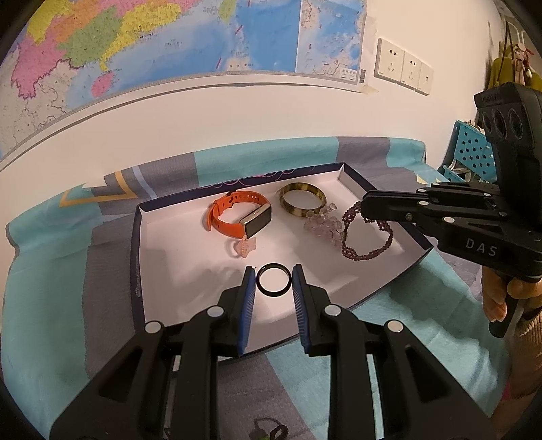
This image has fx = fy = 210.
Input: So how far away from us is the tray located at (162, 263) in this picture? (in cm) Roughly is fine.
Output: 19 centimetres.
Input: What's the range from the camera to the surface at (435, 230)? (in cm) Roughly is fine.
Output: 9 centimetres.
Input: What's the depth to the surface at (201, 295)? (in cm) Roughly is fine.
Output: 17 centimetres.
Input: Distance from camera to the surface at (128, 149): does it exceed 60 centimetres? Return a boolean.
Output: False
